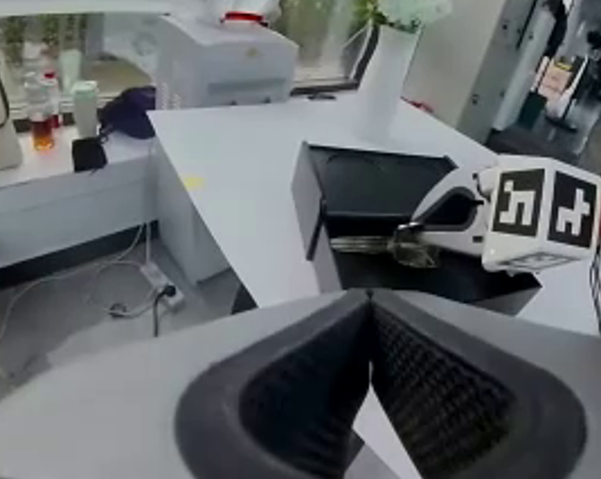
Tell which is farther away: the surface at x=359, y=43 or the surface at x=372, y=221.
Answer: The surface at x=359, y=43
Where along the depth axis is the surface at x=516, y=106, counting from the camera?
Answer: 246.5cm
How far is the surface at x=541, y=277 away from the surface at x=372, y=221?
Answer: 28.8cm
